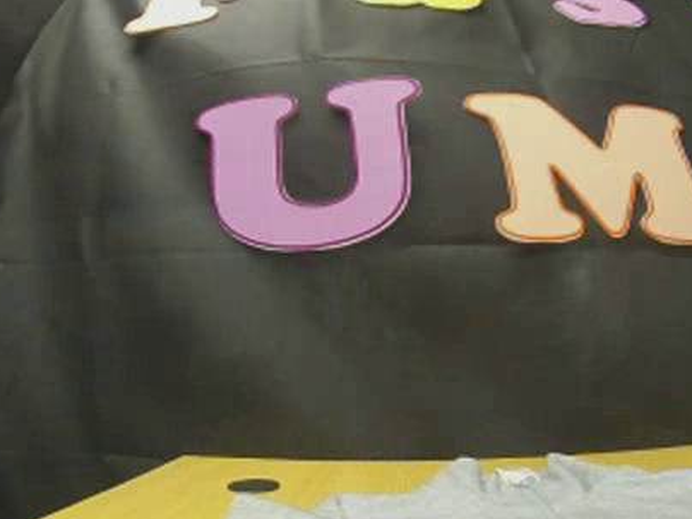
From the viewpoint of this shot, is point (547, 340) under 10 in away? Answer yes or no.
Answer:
No
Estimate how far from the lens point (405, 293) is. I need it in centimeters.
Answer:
66.2 cm
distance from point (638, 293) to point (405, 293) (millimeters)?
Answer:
310 mm
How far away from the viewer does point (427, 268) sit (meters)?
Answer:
0.666 m
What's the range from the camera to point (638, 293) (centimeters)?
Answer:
64.3 cm
